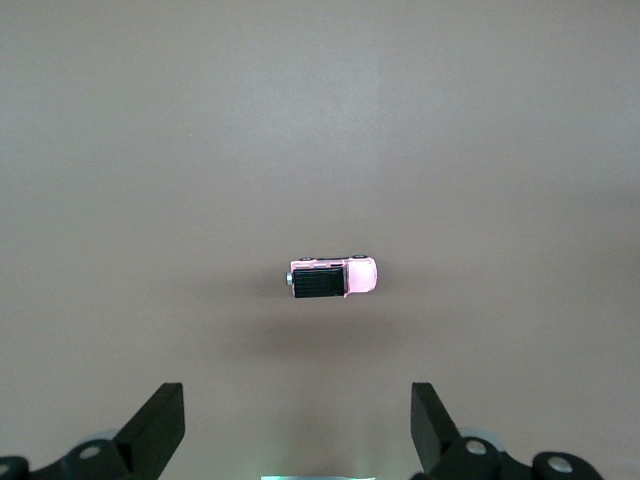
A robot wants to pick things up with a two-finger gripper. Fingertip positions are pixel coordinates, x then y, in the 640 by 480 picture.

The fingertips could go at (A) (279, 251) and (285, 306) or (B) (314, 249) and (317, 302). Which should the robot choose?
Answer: B

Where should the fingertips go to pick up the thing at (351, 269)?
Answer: [[316, 252], [340, 299]]

